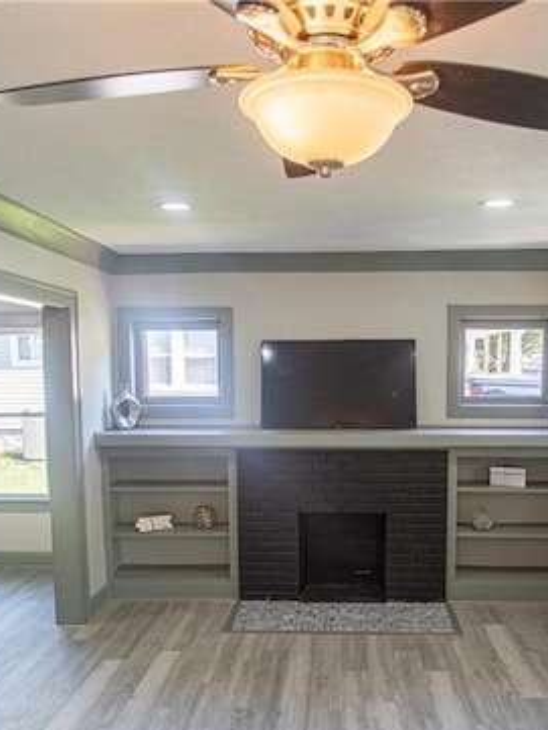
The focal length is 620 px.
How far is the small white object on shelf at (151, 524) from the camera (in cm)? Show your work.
Edges: (134, 525), (173, 521)
True size ≈ 30.2 cm
Apparent size = √((173 − 134)² + (525 − 521)²) = 39 px
Distance from the camera = focal length × true size / apparent size = 620 × 30.2 / 39 = 480.1 cm
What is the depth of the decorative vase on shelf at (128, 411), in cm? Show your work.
Edges: (126, 386), (126, 430)
True size ≈ 33.1 cm
Apparent size = 430 − 386 = 44 px
Distance from the camera = focal length × true size / apparent size = 620 × 33.1 / 44 = 466.4 cm
